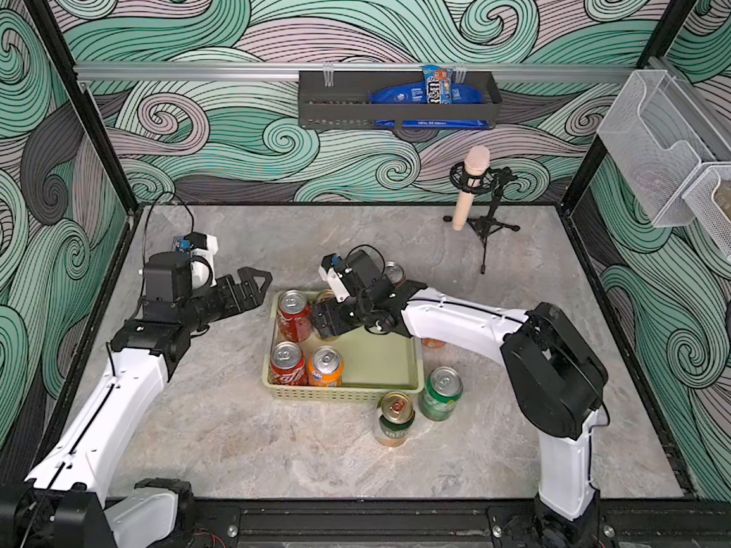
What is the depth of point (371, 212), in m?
1.225
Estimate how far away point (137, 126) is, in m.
1.099
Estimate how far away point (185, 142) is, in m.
1.130
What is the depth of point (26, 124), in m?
0.856
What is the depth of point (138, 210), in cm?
125.3
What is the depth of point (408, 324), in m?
0.668
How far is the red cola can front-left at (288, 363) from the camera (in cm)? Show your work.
Opposite edges: (288, 340), (288, 386)
True span ≈ 8.2 cm
Span in the image = 386 - 340 = 46 px
Focal length ≈ 460 px
Depth = focal length × true span / span in the image = 460 × 8.2 / 46 = 82.0 cm
